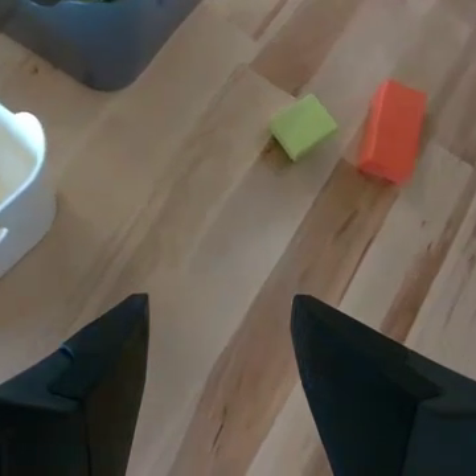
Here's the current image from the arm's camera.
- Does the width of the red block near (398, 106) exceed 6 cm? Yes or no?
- No
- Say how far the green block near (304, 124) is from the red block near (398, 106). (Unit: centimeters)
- 6.7 cm
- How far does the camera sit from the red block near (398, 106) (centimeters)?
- 27.3 cm
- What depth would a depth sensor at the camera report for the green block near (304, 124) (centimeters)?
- 26.0 cm
